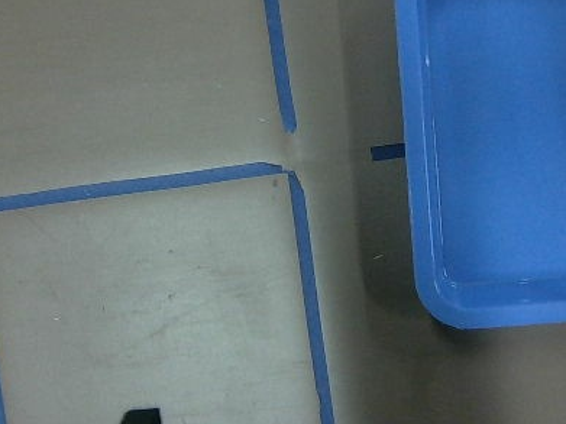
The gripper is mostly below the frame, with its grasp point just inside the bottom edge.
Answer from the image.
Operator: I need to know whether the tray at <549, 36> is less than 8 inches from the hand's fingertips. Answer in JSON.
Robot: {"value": false}
